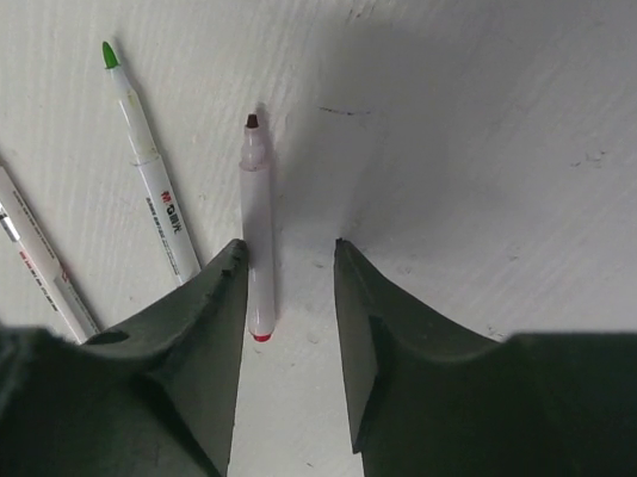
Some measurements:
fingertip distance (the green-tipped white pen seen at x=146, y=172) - 0.052m
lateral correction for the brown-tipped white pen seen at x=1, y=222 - Left
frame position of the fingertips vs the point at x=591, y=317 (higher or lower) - Higher
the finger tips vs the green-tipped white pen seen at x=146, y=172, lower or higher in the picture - Lower
